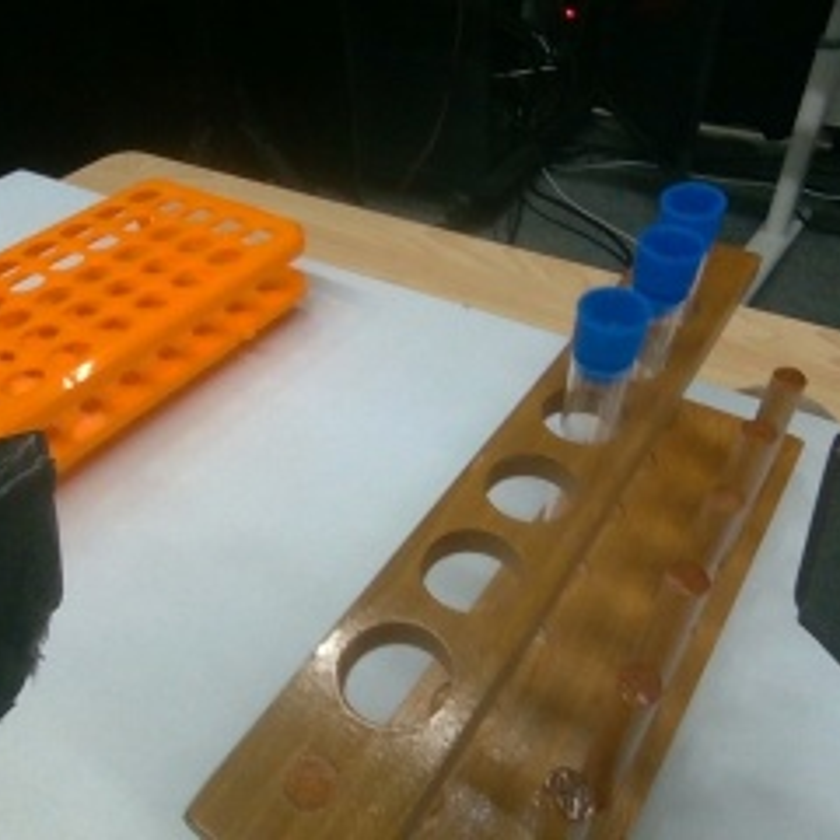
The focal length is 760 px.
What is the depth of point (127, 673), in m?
0.254
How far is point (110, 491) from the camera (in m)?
0.319
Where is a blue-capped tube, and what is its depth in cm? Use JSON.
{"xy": [610, 330], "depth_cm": 16.5}
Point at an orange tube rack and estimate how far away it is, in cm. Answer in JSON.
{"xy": [68, 330], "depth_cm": 32.7}
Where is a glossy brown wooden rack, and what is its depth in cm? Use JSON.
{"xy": [516, 743], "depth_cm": 21.0}
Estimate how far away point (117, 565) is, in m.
0.289
